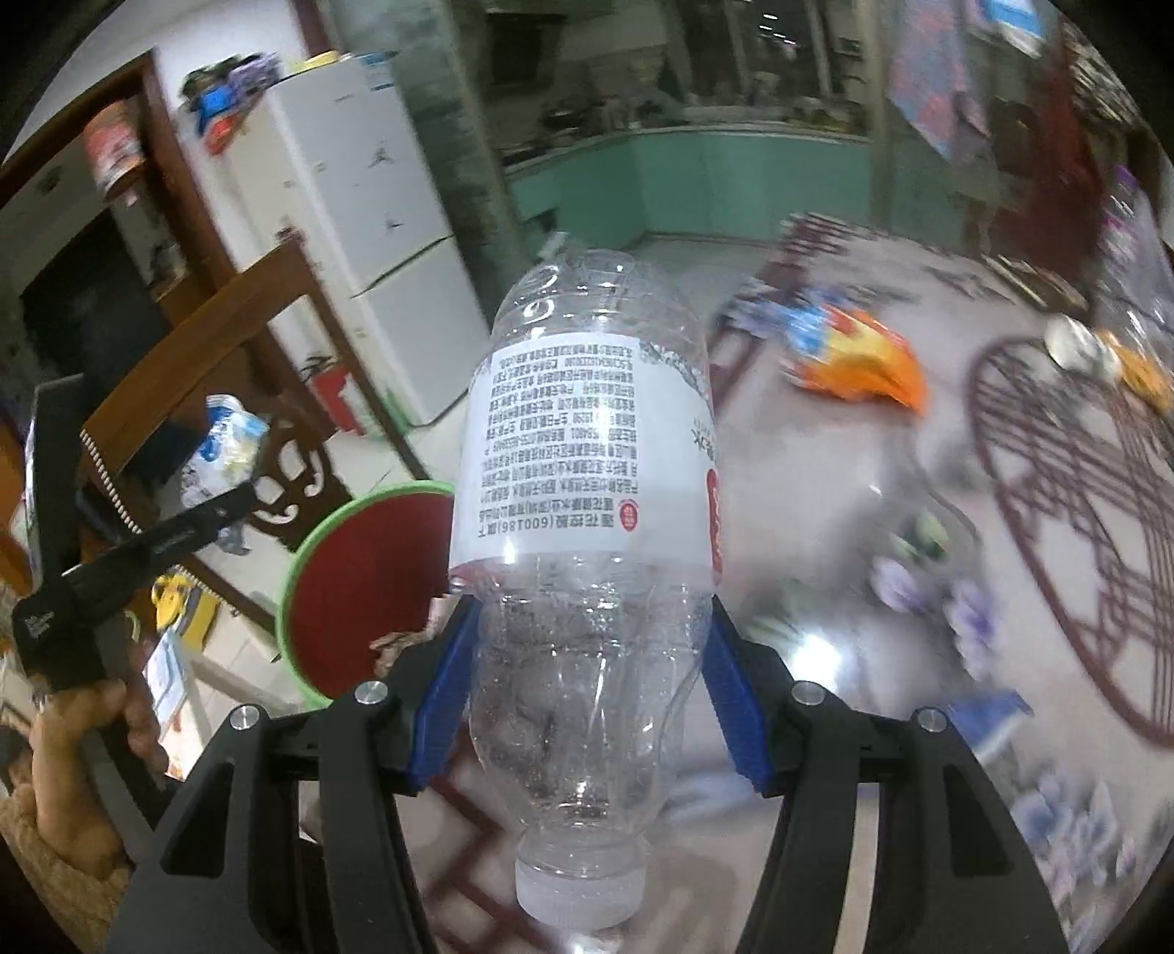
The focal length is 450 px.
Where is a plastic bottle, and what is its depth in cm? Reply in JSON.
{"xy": [585, 521], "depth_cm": 9.3}
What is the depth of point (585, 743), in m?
0.091
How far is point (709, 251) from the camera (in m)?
2.271
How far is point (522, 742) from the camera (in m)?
0.094
